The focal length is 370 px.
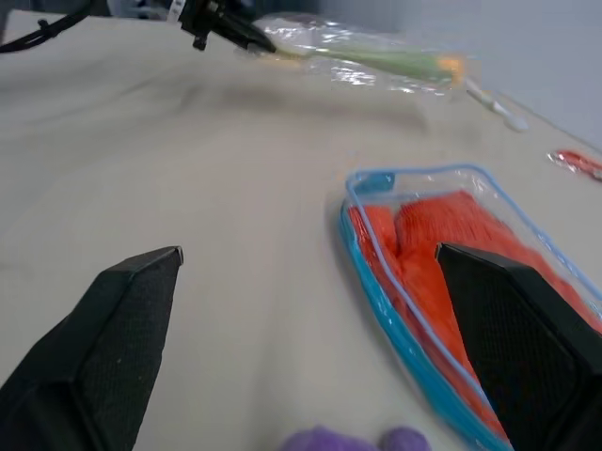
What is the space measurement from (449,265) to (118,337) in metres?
0.078

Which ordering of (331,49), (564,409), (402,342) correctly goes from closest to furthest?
(564,409) < (402,342) < (331,49)

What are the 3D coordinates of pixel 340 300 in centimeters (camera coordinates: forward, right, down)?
(27.0, 3.2, 5.7)

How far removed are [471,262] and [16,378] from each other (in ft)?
0.290

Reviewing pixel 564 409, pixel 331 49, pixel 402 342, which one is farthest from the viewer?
pixel 331 49

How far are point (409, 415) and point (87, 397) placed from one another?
0.203 meters

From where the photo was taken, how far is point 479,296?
0.081m

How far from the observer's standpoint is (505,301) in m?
0.071

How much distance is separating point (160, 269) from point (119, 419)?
0.107 ft

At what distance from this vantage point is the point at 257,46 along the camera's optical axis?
1.378 feet

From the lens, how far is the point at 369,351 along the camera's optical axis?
0.794 ft

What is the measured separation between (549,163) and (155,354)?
24.29 inches

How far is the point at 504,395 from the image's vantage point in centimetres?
7.1

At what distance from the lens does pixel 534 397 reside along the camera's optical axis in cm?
6.3

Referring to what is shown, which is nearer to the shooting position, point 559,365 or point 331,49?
point 559,365

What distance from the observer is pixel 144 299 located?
7.6 cm

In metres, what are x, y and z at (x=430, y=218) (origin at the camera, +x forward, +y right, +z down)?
(0.308, 0.112, -0.003)

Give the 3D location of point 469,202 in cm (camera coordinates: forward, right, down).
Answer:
(34.7, 16.3, -1.8)

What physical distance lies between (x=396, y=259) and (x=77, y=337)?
0.247 metres

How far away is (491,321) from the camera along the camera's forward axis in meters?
0.076

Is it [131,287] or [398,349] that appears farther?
[398,349]

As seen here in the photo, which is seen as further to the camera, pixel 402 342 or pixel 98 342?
pixel 402 342

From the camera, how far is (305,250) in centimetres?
30.5
